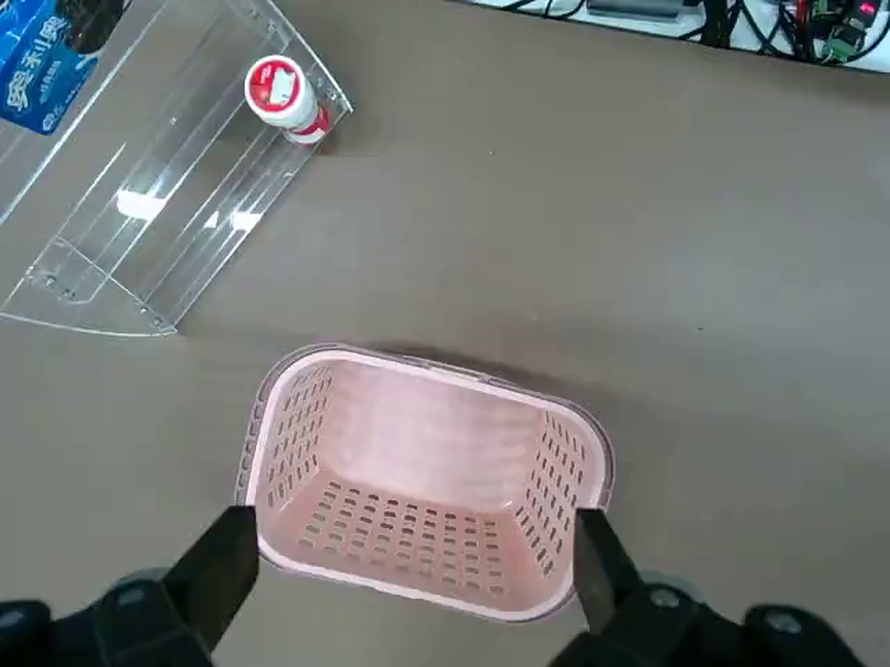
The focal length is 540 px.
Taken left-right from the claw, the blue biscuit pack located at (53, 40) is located 24.4 cm left.
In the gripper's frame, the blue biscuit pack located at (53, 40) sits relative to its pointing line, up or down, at 21.6 cm up.
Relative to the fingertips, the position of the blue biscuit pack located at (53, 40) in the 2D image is higher.
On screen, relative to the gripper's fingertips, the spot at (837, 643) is lower.
